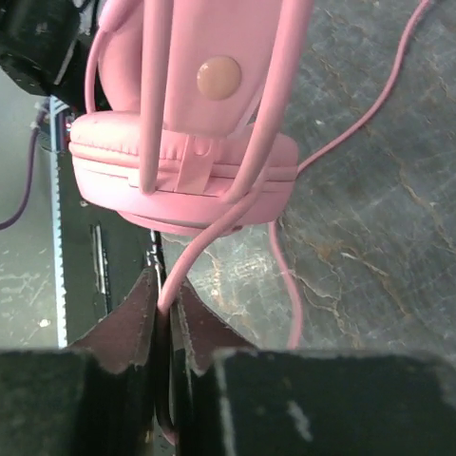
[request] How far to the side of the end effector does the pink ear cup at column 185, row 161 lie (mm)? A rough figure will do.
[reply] 7 mm right, more or less.
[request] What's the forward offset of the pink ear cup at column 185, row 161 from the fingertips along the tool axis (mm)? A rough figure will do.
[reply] 22 mm more.
